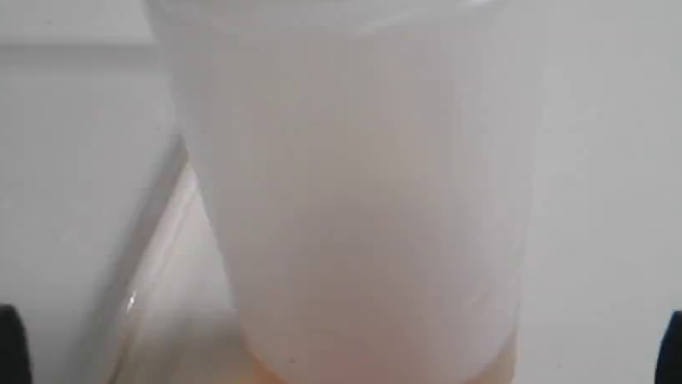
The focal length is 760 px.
is the camera less than 200 mm away from the squeeze bottle at (x=359, y=195) yep
is the camera less than 100 mm away from the spot at pixel (x=626, y=290) nope
is the camera less than 50 mm away from the spot at pixel (x=213, y=18) nope
